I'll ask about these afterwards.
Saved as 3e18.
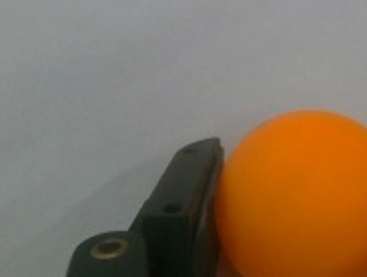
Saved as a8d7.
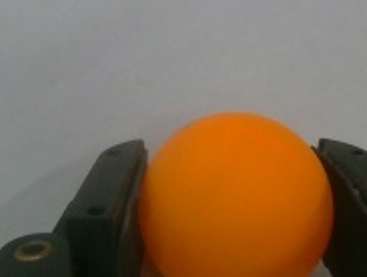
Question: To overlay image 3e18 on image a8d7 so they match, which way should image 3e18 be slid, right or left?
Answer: Left.

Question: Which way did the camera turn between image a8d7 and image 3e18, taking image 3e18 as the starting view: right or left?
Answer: Right.

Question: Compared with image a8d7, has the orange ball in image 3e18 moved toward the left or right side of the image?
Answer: Right.

